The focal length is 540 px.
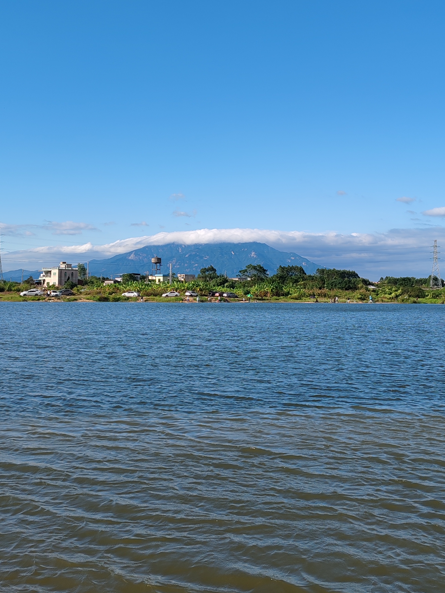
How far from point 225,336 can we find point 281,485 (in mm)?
40686

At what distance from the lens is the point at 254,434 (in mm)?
16503

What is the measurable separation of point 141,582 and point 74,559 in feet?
4.30

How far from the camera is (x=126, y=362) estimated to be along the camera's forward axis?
1293 inches

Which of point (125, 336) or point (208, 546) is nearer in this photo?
point (208, 546)

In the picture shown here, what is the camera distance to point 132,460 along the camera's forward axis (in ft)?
45.8

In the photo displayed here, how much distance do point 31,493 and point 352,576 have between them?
267 inches

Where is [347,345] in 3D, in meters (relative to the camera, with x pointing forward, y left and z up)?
(44.28, -10.29, -4.07)

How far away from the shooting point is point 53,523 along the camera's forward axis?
33.8ft

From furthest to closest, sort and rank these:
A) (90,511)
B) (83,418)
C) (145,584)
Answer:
(83,418) > (90,511) > (145,584)

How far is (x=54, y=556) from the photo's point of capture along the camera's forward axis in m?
8.96

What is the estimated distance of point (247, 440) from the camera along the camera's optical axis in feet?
52.2

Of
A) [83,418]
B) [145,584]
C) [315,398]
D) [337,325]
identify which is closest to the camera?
[145,584]

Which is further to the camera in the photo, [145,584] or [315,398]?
[315,398]

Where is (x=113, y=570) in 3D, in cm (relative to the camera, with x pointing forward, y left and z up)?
(855, 165, -415)

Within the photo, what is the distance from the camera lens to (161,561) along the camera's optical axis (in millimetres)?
8864

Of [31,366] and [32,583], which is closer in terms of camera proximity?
[32,583]

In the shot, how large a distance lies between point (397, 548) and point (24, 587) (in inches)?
232

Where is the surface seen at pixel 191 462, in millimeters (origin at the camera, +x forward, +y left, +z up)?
(13822, 758, -4148)

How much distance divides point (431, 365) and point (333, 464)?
21.7 m

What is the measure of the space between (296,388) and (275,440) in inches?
338

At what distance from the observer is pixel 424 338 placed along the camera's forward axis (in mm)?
54136

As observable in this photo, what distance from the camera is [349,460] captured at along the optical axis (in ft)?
46.2
